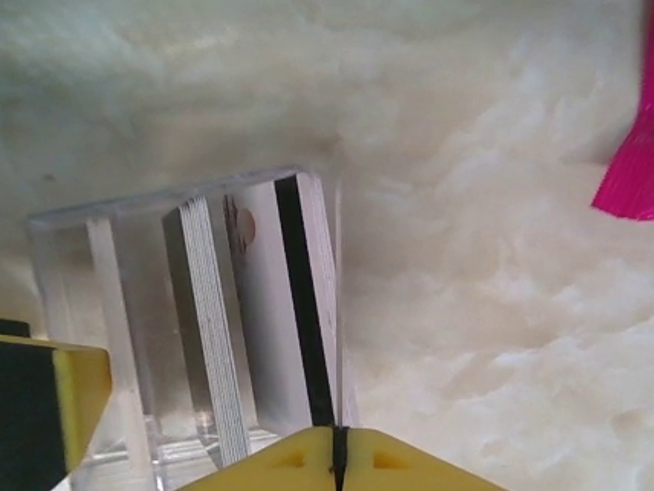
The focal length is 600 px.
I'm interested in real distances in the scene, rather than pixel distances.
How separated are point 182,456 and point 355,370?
81 mm

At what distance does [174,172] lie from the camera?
0.821 feet

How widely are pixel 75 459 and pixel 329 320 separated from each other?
81 millimetres

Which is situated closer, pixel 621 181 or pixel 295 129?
pixel 621 181

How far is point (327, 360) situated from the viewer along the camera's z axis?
0.182 metres

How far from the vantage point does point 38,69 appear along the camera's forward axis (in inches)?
9.89

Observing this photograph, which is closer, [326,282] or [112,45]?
[326,282]

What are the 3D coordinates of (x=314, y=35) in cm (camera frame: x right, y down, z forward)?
(-0.5, -8.6, 24.6)

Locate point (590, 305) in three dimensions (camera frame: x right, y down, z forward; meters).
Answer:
(0.108, 0.024, 0.245)

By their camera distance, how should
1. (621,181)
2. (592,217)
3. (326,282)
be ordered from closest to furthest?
(326,282)
(621,181)
(592,217)

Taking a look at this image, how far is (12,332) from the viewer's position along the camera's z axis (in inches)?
9.37

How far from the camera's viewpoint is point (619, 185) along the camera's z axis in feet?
0.722

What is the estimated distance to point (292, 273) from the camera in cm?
18.4

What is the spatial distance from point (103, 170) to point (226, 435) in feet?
0.422

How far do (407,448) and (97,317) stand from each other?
7.90 inches

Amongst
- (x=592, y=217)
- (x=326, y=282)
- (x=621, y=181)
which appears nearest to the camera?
(x=326, y=282)

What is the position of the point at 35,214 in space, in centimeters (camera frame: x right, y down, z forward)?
(-12.0, -1.3, 24.9)

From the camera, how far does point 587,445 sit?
9.71 inches

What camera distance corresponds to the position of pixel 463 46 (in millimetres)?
243

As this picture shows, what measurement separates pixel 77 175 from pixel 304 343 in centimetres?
13.3

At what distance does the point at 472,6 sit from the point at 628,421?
18.2 centimetres

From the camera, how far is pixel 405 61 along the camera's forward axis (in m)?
0.244

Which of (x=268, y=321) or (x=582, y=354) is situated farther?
(x=582, y=354)
